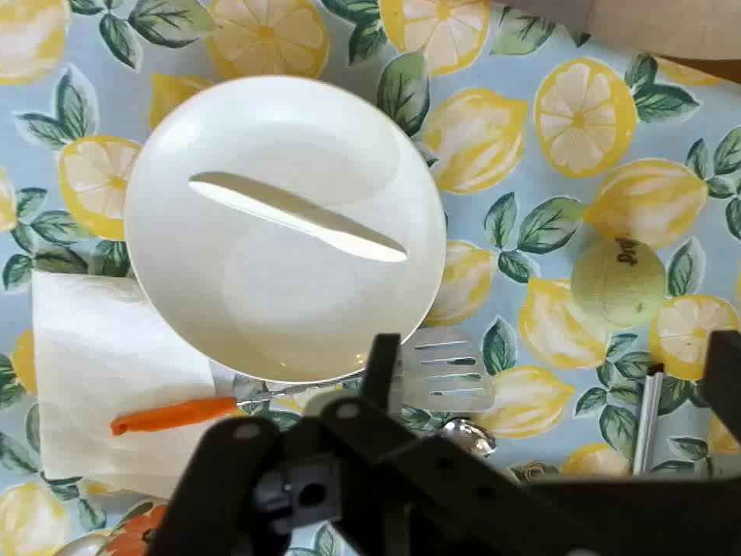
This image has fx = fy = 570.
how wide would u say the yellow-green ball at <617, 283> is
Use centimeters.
I'd estimate 6.8 cm.
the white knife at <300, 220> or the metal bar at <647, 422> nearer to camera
That would be the white knife.
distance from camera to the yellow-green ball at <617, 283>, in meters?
It's 0.412 m away.
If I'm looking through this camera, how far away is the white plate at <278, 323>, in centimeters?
That's 44.5 cm.
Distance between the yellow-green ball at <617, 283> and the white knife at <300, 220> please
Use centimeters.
23.6 cm
